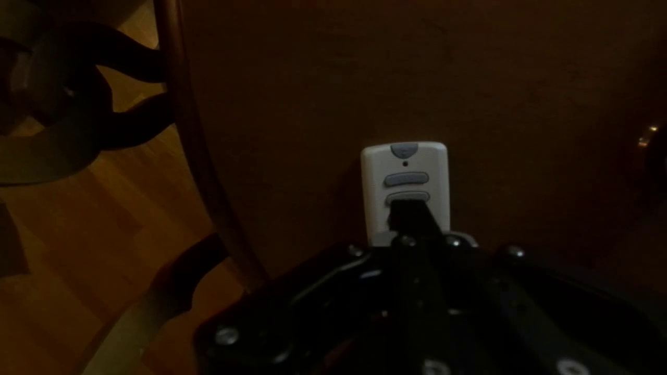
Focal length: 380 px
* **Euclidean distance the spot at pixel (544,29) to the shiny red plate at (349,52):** Shiny red plate not found.
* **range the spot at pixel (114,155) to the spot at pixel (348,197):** 37.6 inches.
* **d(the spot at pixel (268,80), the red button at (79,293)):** Red button not found.
